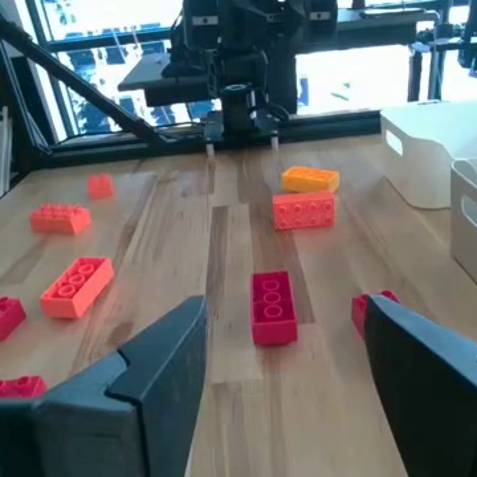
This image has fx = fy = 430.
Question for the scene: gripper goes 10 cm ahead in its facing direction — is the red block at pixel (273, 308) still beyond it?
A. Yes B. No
A
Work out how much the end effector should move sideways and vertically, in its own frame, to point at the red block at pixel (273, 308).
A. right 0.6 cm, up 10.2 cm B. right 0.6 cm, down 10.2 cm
B
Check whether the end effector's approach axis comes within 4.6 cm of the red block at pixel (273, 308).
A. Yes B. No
B
